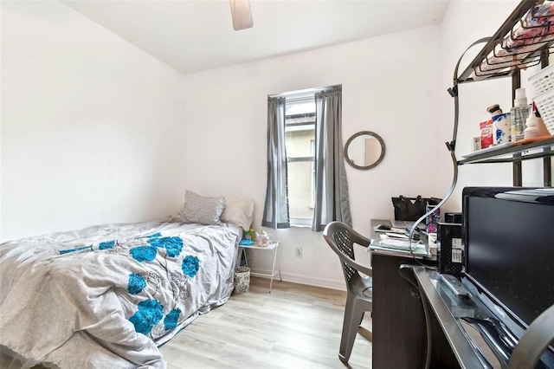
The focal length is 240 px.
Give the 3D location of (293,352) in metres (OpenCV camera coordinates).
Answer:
(0.12, 1.19, 1.67)

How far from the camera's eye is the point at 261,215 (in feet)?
10.1

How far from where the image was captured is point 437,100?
2.37 meters

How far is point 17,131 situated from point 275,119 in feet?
7.58

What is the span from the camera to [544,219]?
0.59 m

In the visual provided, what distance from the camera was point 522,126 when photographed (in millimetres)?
718

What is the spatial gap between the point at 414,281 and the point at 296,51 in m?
2.72

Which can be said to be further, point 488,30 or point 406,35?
point 406,35

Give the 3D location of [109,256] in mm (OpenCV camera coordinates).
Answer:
(-1106, 477, 1558)

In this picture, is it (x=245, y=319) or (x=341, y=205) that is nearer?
(x=245, y=319)

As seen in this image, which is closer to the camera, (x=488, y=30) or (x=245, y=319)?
(x=488, y=30)

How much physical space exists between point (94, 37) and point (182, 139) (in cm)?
145

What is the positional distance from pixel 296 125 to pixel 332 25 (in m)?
1.10

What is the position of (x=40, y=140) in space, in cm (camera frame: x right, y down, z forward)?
(-198, -37, 198)

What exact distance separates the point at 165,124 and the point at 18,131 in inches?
59.4

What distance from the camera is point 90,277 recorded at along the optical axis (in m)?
1.36

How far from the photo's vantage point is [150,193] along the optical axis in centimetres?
301

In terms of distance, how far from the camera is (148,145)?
296 cm

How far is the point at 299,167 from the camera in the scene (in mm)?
3039

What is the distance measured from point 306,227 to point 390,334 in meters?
1.64

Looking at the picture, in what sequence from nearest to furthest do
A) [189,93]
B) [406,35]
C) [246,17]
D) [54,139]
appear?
[246,17]
[54,139]
[406,35]
[189,93]

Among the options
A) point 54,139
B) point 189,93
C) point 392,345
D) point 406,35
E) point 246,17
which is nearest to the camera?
point 392,345

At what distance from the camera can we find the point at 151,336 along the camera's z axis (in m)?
1.69
